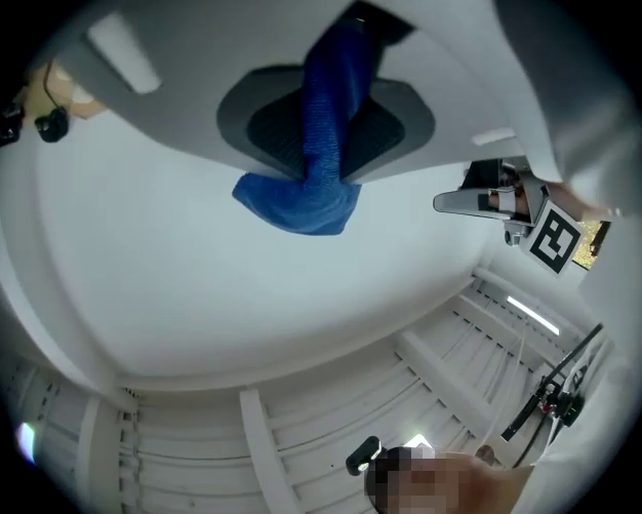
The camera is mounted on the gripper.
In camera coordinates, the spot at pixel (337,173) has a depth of 100 mm.
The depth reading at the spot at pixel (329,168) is 98 mm.
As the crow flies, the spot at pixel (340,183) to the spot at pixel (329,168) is 12 mm.
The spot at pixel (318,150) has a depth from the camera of 95 mm.
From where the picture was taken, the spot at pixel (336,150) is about 96 mm away.
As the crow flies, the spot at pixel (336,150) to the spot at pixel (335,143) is 6 mm.
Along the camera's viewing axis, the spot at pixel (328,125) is 88 mm out.
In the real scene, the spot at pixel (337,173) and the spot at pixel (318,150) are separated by 21 mm, point to point.
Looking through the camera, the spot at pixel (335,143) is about 93 mm away.
